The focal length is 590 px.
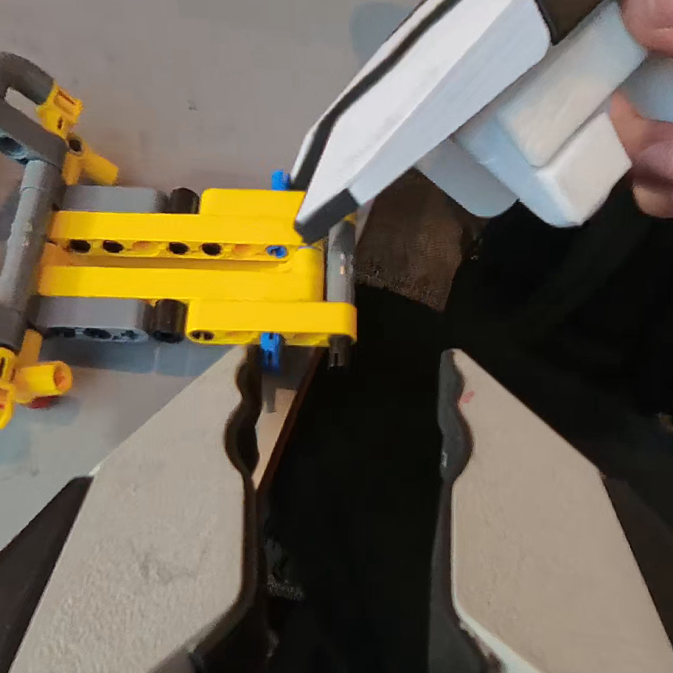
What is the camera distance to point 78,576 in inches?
2.90

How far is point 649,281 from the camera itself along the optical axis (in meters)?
0.662

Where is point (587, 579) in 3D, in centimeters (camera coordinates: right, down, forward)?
(3.2, 3.2, 7.2)

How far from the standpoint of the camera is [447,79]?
0.129 m

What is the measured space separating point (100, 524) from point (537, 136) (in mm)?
123

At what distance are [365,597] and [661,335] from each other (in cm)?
61.2

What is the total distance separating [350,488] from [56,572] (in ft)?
0.569

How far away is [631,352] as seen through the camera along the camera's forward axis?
0.726 meters

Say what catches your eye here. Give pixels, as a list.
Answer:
- blue pin (273,349)

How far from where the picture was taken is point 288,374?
15.7cm

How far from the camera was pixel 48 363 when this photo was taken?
0.443ft

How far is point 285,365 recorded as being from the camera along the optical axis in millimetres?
158

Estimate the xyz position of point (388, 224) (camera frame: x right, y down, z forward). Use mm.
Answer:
(94, -189, 1097)

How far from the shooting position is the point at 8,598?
71 mm

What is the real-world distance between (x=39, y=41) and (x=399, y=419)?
0.608 feet
